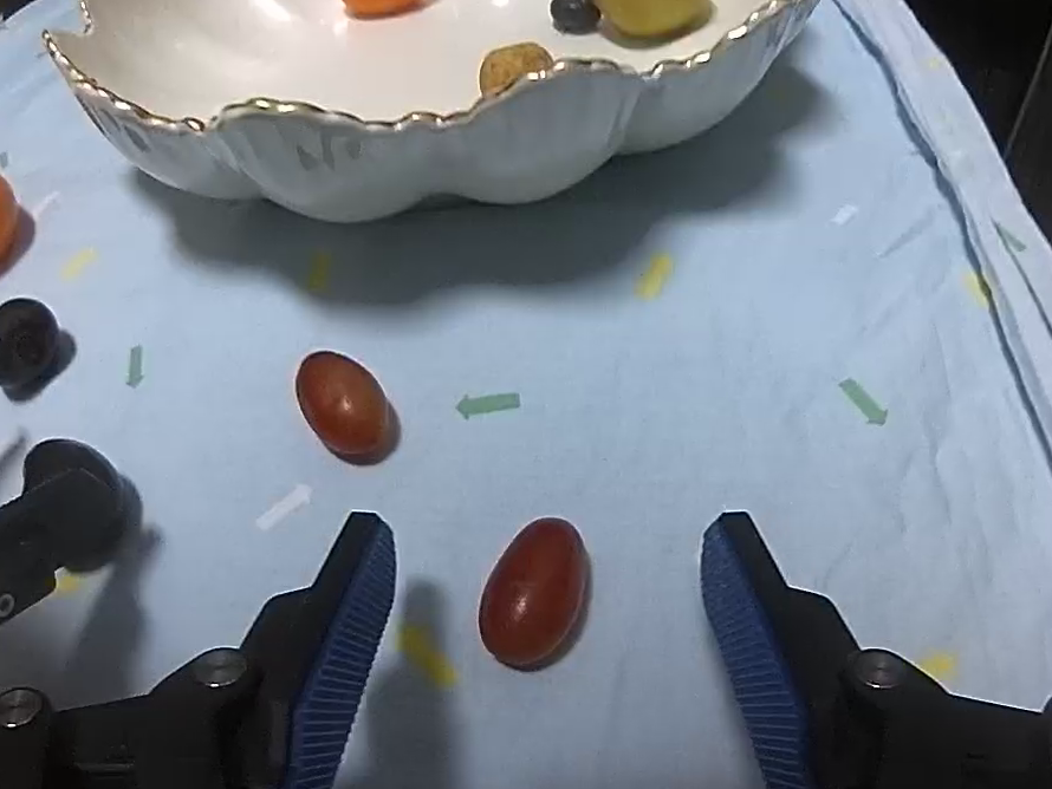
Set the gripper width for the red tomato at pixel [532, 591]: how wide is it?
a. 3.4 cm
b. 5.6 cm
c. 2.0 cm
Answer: c. 2.0 cm
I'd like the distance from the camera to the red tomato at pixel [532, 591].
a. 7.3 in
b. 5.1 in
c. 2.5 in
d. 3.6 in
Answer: b. 5.1 in
